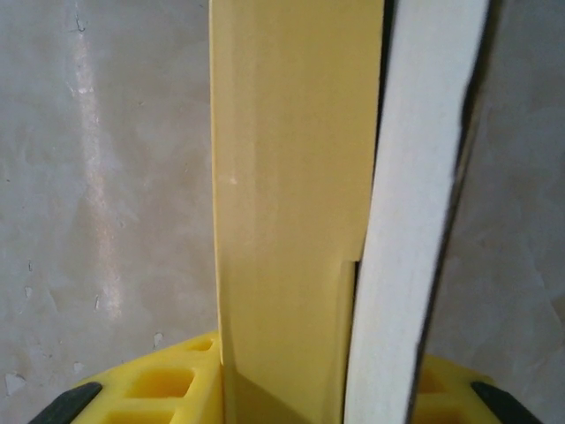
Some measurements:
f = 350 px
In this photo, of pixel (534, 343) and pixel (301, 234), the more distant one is pixel (534, 343).
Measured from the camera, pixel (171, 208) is 19.6 centimetres away.
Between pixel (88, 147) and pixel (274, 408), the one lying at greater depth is pixel (88, 147).
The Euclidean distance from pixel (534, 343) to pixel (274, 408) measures 22.0 centimetres.
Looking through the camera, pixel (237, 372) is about 7.0 centimetres away.
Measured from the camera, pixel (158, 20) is 17.7 centimetres away.
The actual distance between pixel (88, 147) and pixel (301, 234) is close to 17.2 centimetres.
